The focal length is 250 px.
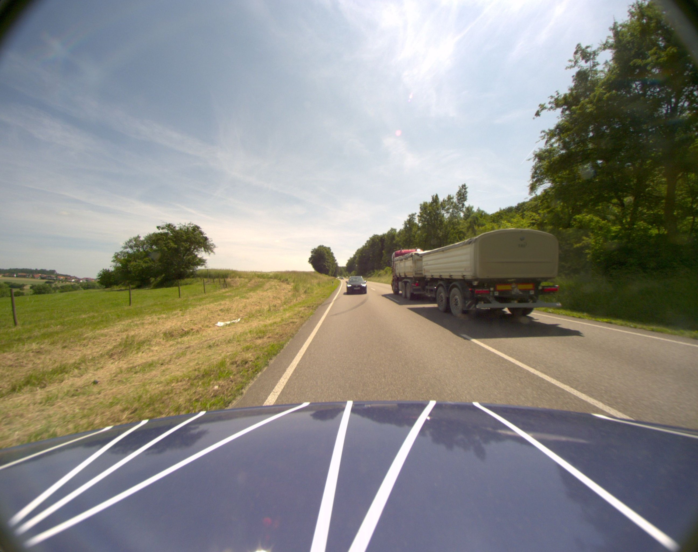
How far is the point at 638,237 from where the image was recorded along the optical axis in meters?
4.82

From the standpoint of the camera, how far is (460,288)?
28.4 ft

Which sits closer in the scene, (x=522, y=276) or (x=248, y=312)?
(x=522, y=276)

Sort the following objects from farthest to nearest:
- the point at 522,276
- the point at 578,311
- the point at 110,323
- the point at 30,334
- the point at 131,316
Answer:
the point at 131,316 > the point at 110,323 > the point at 30,334 > the point at 578,311 > the point at 522,276

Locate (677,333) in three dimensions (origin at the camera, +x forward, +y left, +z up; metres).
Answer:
(7.52, -10.04, -1.68)

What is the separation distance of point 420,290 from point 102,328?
1332 cm

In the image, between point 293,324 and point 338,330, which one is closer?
point 338,330

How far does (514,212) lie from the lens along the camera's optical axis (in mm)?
72295

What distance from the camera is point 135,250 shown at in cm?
4871

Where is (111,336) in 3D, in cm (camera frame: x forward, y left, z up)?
(852, 829, -199)

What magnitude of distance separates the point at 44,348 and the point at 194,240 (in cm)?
3672

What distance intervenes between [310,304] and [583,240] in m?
11.7

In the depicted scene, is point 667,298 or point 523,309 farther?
point 667,298

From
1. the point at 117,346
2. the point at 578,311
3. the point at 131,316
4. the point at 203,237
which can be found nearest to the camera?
the point at 578,311

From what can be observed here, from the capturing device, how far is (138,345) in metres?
7.26

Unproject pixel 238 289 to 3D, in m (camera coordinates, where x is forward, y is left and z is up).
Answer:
(23.24, 10.60, -1.06)

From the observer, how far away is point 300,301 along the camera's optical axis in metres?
18.1

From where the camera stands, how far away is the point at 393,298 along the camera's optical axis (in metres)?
17.3

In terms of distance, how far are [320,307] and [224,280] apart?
21973 mm

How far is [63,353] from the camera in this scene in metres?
6.87

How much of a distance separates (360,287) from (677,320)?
691 inches

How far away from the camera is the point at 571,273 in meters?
4.84

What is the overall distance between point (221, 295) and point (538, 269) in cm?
2154
